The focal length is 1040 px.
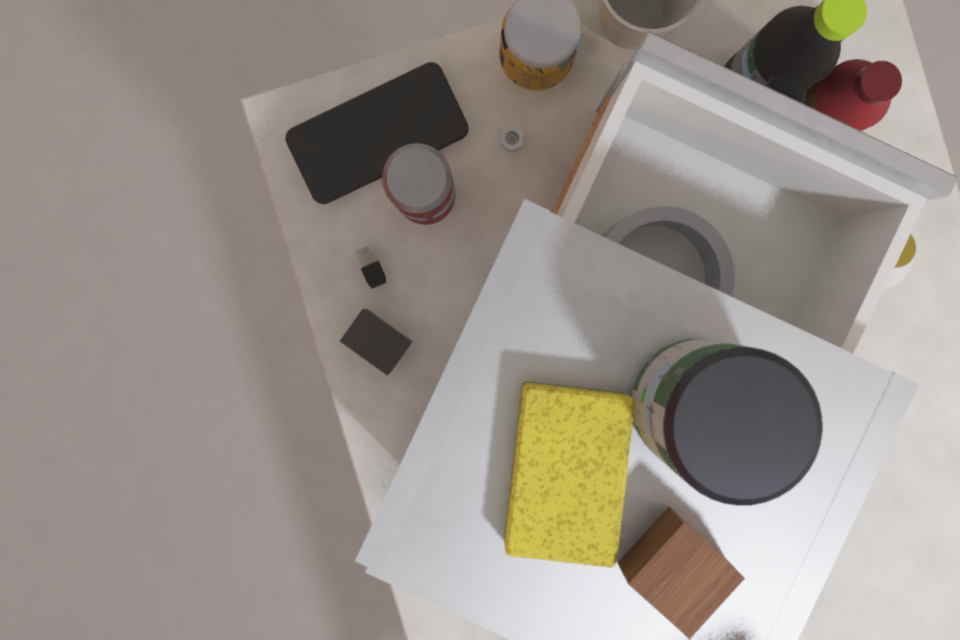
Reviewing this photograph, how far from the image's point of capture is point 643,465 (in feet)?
1.928

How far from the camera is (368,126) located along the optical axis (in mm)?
911

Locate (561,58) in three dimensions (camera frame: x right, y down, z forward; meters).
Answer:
(0.065, -0.207, 0.824)

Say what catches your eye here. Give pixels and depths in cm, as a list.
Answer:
- cube (679, 573): 54.5 cm
- sponge (569, 474): 55.9 cm

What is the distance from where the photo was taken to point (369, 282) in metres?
0.908

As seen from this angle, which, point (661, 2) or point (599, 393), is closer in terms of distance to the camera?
point (599, 393)

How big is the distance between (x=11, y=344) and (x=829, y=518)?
1.572 metres

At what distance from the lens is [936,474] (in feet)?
3.038

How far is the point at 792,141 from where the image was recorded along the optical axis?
628 millimetres

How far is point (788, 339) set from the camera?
0.586m

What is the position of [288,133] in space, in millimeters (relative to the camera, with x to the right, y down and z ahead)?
(-168, -164, 911)

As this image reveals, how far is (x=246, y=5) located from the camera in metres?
1.781

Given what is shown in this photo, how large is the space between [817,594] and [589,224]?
29.4 cm

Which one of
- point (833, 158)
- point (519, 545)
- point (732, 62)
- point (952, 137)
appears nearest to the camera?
point (519, 545)

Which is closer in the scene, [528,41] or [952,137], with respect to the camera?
[528,41]

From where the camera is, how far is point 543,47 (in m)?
0.823

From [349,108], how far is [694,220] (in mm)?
357

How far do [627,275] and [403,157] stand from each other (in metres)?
0.264
